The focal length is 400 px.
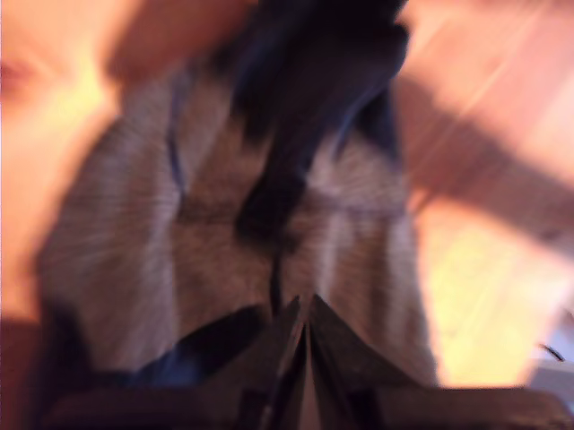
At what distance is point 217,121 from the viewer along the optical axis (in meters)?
0.179

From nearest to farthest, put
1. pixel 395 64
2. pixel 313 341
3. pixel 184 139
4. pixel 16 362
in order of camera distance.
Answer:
1. pixel 313 341
2. pixel 16 362
3. pixel 184 139
4. pixel 395 64

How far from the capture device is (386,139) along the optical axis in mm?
211

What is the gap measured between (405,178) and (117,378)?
0.163m

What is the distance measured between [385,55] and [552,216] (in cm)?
15.6

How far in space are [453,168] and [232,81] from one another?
5.27 inches

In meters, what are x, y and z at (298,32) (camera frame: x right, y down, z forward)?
(0.000, -0.090, 0.192)

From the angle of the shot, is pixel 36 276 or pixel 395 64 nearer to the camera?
pixel 36 276

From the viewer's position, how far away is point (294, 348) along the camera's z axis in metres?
0.100

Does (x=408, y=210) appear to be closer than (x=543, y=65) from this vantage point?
Yes

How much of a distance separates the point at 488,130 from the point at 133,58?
20.1 cm

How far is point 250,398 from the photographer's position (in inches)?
2.48

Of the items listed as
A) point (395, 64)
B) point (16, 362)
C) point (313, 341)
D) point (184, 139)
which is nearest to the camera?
point (313, 341)

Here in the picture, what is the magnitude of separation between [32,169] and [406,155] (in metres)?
0.176

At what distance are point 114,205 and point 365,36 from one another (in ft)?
0.463

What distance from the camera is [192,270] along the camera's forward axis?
0.167 metres

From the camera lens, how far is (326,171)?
0.624 feet

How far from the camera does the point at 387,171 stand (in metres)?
0.208

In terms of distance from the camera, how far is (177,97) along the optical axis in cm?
17.3

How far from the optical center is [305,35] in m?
0.192

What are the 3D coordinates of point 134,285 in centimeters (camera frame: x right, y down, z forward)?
(-6.2, 2.4, 15.4)

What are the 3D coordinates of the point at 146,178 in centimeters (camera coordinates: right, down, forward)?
(-6.0, -1.8, 16.1)

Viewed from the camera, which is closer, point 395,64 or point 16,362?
point 16,362
